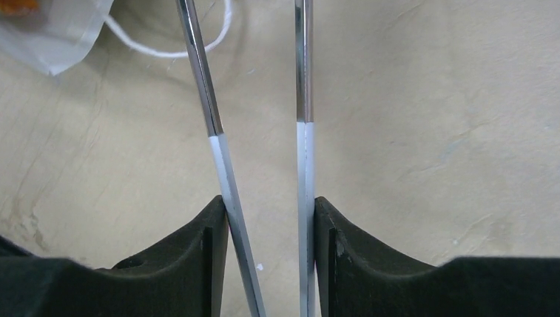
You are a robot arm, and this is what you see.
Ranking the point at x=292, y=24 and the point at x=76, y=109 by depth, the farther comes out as the point at x=76, y=109.
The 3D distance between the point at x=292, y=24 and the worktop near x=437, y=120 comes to 4.8 inches.
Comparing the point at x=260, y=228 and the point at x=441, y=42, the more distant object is the point at x=260, y=228.
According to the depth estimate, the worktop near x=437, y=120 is 8.5 inches from the camera.
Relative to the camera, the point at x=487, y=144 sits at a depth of 8.2 inches.
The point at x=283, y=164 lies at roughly 9.5 inches from the camera.
